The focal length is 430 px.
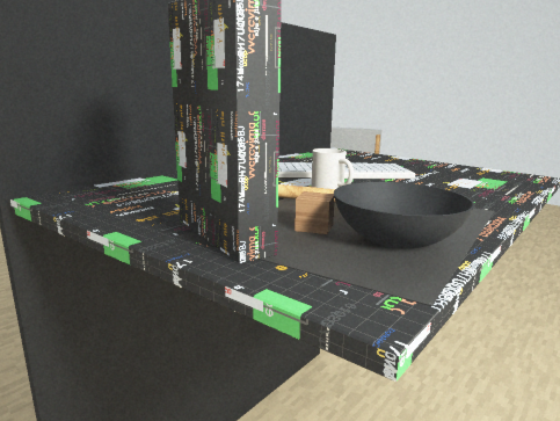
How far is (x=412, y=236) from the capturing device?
526 millimetres

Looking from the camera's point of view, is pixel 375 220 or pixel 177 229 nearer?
pixel 375 220

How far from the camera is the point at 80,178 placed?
89.9 cm

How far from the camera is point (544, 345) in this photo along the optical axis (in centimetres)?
186.7

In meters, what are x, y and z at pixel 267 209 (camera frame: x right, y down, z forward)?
(-0.015, -0.001, 0.521)

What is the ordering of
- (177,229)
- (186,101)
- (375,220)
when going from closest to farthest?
(375,220), (186,101), (177,229)

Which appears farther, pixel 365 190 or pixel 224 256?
pixel 365 190

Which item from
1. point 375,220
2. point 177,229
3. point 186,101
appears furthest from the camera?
point 177,229

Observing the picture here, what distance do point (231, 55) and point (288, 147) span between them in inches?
36.47

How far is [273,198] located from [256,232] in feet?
0.147

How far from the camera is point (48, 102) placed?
0.830 meters

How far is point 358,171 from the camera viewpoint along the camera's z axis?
103.7 centimetres

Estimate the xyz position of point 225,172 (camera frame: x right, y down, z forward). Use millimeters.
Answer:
(-63, -45, 516)

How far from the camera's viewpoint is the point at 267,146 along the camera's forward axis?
0.501m

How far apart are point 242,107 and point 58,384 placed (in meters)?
0.795

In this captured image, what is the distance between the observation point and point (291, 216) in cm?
71.3

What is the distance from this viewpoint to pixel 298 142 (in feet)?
4.669

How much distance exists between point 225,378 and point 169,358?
0.869 feet

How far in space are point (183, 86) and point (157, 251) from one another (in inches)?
8.64

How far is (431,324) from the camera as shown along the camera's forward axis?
401 mm

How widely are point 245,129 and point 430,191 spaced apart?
0.334 metres

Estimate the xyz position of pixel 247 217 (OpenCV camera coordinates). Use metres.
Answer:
(-0.037, 0.008, 0.510)

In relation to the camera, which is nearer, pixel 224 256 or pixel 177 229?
pixel 224 256
